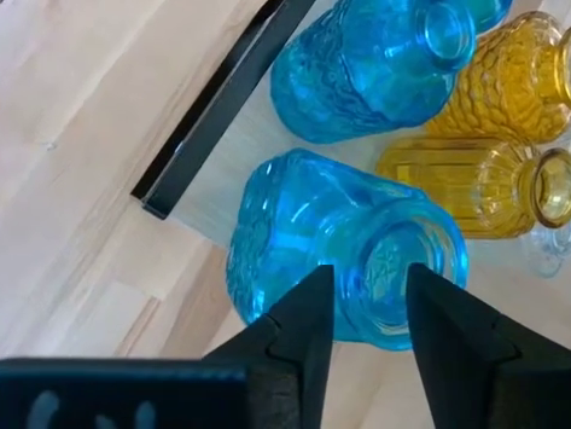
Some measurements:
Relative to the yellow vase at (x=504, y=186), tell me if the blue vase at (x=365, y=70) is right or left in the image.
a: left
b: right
a

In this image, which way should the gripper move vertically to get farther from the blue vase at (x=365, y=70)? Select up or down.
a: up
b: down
b

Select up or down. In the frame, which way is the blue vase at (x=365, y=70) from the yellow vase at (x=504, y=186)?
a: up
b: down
a

